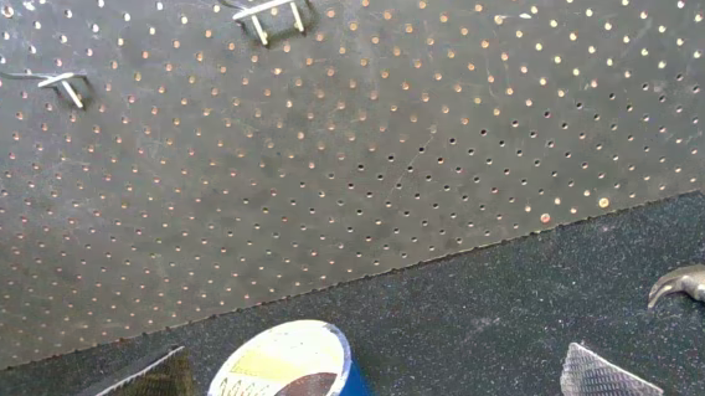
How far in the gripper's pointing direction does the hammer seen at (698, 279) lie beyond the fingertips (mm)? Looks like 137 mm.
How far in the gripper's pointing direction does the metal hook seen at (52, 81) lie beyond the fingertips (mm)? Looks like 243 mm.
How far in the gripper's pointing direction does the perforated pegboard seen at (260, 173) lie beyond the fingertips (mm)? Looks like 245 mm.
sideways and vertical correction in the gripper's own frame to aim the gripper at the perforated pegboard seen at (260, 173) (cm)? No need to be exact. Aligning the claw with the perforated pegboard seen at (260, 173) in the end effector's frame takes 10 cm left and 5 cm down.
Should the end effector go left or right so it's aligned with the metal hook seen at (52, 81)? From what I can see, left.
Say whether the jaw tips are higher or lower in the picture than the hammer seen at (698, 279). The jaw tips are lower in the picture.
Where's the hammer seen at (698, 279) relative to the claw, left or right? For the hammer seen at (698, 279), it's right.
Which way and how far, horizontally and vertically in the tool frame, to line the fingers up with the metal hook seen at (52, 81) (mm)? Aligning the claw with the metal hook seen at (52, 81) in the gripper frame takes 251 mm left and 26 mm up.
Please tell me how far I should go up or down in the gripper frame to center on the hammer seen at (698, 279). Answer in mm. The gripper's vertical error to the hammer seen at (698, 279), expressed in its own frame, is 76 mm down.
